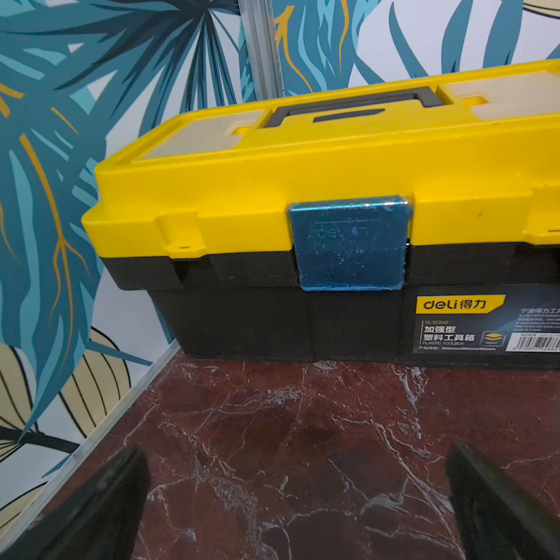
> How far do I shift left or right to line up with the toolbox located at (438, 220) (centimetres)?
7.5 cm right.
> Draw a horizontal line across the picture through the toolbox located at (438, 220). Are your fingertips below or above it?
In the picture, the fingertips are below the toolbox located at (438, 220).
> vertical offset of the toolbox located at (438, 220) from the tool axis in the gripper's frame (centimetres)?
The gripper should go 3.9 cm up.
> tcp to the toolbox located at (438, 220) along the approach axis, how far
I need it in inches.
The toolbox located at (438, 220): 3.8 in.
